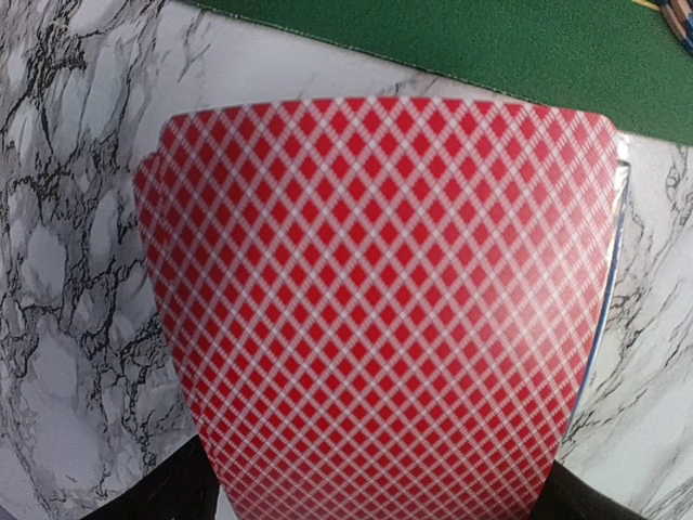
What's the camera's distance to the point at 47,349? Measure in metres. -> 0.101 metres.
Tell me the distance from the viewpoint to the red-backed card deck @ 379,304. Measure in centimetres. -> 4.8 centimetres.
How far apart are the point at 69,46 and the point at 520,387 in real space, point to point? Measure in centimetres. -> 13.9 centimetres.
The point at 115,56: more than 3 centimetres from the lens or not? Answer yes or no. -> Yes.
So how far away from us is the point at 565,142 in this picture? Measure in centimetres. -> 4.0 centimetres.
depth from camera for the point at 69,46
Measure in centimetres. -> 7.1 centimetres.
